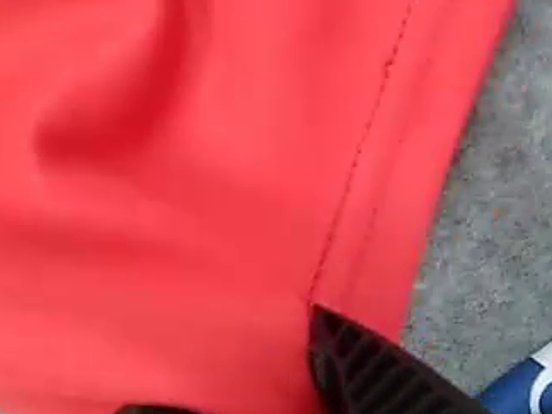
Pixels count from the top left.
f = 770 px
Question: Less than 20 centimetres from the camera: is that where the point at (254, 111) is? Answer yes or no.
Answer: yes

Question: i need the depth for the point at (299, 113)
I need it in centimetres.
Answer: 14.9 centimetres

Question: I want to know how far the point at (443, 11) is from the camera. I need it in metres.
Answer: 0.150 metres

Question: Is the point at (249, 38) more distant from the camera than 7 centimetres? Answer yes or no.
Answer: yes

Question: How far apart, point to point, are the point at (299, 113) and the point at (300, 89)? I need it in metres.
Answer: 0.005 metres

